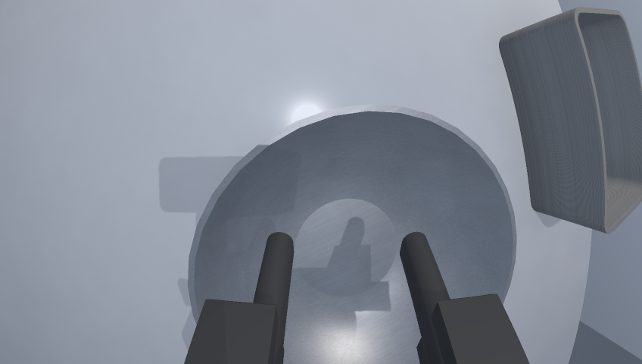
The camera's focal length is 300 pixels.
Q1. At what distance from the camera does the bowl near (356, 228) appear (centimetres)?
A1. Maybe 19.5 cm.

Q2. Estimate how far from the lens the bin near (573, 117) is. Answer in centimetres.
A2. It's 14.7 cm away.

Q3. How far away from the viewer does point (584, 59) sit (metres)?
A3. Close to 0.123 m.

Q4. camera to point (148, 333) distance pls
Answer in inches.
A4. Somewhere near 7.4 in.

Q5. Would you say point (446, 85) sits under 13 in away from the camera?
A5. yep

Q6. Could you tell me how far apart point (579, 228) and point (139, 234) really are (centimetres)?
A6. About 41.5 cm apart.

